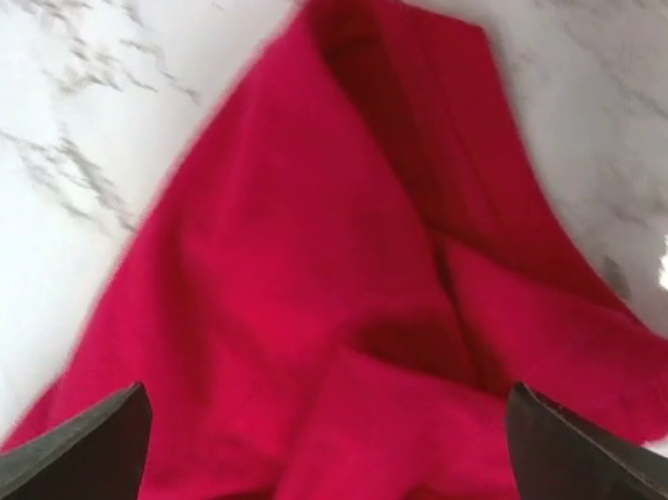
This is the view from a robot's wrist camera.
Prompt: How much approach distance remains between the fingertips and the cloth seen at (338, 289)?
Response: approximately 4.7cm

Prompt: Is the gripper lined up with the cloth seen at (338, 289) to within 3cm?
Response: yes

